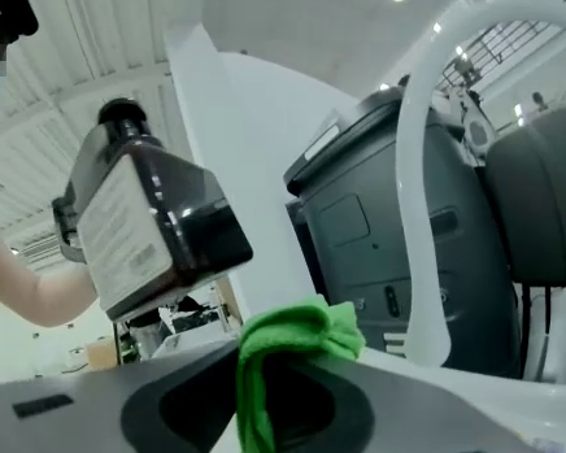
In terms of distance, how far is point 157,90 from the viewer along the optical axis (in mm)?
1435

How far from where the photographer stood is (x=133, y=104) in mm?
100

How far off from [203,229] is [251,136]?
754mm

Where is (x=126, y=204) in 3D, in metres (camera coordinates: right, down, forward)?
(-0.059, -0.010, 0.062)

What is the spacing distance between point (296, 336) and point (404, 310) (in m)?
0.510

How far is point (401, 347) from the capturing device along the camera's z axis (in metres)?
0.449

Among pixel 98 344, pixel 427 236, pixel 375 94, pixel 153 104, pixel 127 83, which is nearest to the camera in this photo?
pixel 427 236

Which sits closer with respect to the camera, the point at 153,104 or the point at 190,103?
the point at 190,103

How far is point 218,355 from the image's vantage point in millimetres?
75

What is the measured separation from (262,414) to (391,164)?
0.524m

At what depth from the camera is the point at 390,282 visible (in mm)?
477

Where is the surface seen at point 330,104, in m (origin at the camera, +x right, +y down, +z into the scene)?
(0.641, -1.590, 2.389)

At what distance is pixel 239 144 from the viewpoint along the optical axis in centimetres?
70.3

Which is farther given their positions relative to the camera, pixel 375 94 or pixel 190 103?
pixel 190 103

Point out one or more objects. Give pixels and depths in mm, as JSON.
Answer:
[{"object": "cloth", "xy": [274, 334], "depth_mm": 83}, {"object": "dispenser", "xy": [152, 227], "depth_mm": 59}]

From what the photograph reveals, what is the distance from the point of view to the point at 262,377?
0.269ft

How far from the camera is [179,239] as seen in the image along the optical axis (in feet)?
0.204

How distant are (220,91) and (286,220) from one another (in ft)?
2.093
